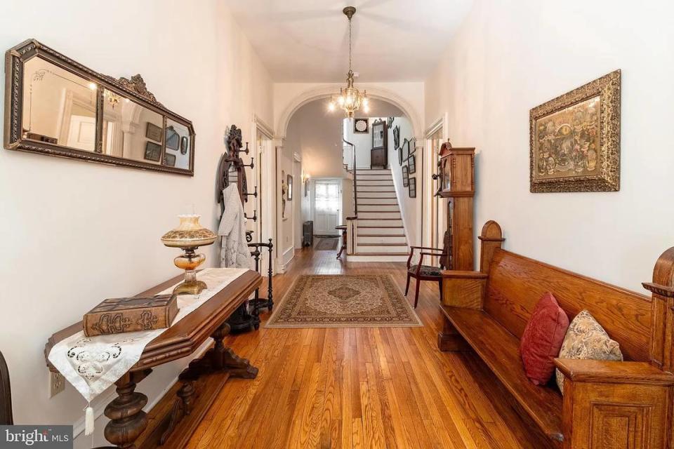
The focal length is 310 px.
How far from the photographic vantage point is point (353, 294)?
416cm

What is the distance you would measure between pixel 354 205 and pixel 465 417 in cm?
628

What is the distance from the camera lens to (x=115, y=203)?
5.19 feet

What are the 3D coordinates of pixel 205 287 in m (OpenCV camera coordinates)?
(-0.72, 0.34, 1.70)

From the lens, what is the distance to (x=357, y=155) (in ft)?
38.0

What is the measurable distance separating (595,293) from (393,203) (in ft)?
23.7

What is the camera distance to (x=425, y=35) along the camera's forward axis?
3711mm

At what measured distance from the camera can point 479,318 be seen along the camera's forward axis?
7.77ft

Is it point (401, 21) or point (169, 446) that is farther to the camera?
point (401, 21)

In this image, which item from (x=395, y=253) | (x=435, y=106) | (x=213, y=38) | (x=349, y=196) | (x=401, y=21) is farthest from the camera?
(x=349, y=196)

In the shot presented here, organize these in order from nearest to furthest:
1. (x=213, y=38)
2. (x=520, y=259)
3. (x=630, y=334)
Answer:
(x=630, y=334)
(x=520, y=259)
(x=213, y=38)

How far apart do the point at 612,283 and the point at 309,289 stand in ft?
11.3

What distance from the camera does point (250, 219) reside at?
12.6ft

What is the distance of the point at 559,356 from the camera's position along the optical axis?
1481 mm

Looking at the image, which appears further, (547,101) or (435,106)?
(435,106)

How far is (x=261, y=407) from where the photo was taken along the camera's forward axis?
1.89 m

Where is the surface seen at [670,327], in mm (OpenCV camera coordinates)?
(1157, 357, 1079)

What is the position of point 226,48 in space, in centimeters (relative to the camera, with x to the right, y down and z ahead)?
(-109, -174, 308)

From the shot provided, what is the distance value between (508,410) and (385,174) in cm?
854

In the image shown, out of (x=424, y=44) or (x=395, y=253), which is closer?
(x=424, y=44)

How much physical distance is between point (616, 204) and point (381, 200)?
726 centimetres

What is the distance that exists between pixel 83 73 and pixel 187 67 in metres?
1.08

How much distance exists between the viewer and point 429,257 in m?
5.10
